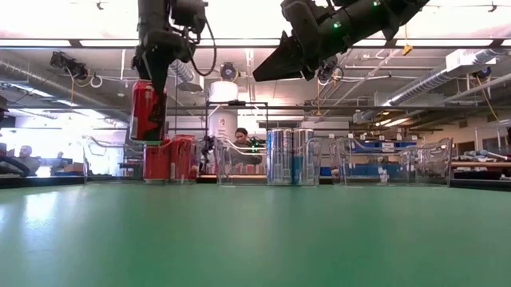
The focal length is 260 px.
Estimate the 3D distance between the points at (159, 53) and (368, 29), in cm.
35.0
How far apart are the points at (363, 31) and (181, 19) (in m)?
0.364
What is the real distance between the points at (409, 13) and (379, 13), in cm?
5.7
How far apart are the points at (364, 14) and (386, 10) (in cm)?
2.9
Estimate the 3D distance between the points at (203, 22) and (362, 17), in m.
0.338
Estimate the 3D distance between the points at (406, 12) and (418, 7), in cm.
1.6
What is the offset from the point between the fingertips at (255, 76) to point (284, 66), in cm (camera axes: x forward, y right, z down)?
-3.3, 4.3, -0.5
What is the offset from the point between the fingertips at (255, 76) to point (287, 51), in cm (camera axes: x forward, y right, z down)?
-3.0, 4.9, -2.9
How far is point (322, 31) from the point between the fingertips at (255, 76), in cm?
11.9
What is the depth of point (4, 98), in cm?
42.5
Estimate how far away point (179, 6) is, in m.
0.524
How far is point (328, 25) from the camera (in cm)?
36.6
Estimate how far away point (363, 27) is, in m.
0.364
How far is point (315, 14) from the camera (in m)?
0.369
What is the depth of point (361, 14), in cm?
35.7
